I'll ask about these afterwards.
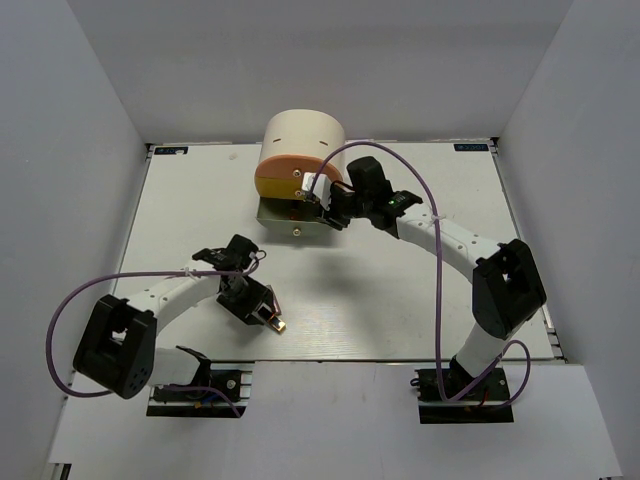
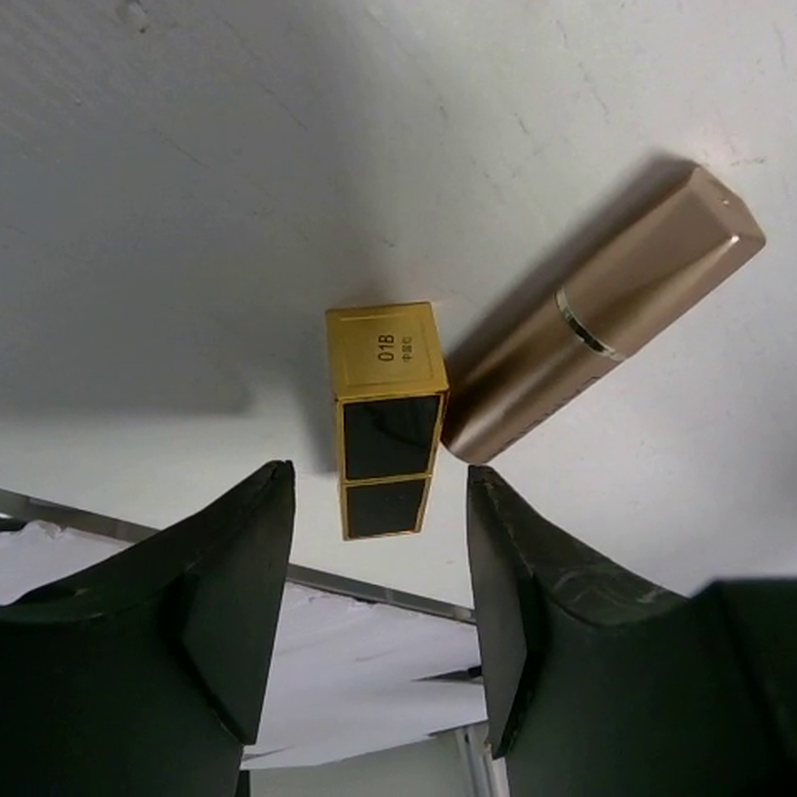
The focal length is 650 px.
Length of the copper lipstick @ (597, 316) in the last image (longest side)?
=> ~3.1 inches
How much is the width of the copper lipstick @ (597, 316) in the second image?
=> ~0.8 inches
